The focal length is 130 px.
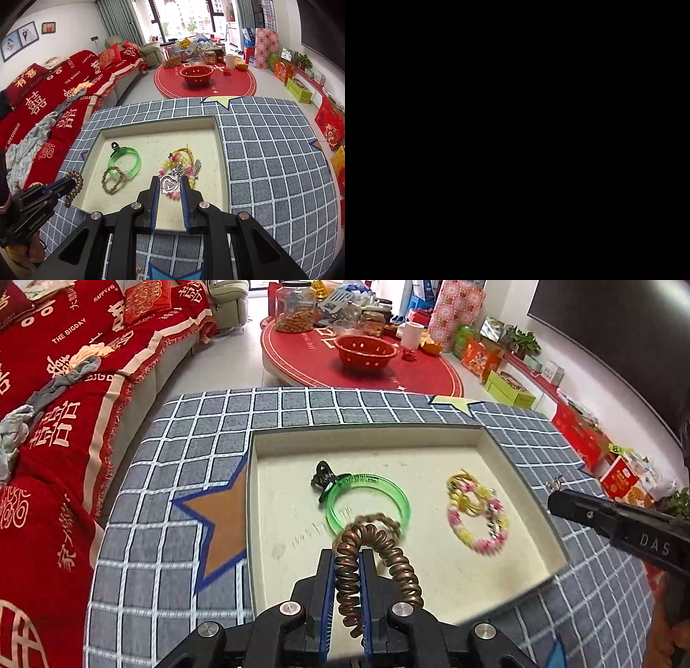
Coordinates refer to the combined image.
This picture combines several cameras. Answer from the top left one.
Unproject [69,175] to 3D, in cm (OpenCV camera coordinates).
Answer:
(-16.2, 4.6, 16.7)

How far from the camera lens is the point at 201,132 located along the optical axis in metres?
0.279

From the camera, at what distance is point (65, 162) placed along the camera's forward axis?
0.338 m

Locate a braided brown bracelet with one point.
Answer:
[112,180]

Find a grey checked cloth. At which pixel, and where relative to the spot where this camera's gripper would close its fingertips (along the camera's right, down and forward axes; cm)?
(270,162), offset (19.2, -0.8, 7.0)

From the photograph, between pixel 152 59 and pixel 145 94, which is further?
pixel 152 59

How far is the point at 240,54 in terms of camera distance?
218.0cm

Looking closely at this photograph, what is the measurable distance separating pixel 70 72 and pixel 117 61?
0.718 meters

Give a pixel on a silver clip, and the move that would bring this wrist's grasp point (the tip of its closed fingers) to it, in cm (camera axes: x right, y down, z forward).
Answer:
(197,164), offset (4.8, -0.6, 9.5)

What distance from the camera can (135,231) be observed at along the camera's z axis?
0.214 ft

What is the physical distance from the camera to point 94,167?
289 mm

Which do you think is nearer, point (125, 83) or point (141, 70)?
point (125, 83)

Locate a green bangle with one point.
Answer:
[127,162]

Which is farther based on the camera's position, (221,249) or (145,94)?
(145,94)

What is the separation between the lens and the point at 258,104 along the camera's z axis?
0.973ft

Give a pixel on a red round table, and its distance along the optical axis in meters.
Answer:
[230,85], 0.591 meters

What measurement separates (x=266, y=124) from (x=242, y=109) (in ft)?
0.252

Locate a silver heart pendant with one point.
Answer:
[169, 185]

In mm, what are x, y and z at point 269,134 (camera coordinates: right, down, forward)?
(225, -29, 235)

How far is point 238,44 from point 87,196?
12.890ft

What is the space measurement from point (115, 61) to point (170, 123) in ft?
6.384

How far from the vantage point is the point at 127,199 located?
0.221 meters

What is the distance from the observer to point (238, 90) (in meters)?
0.554
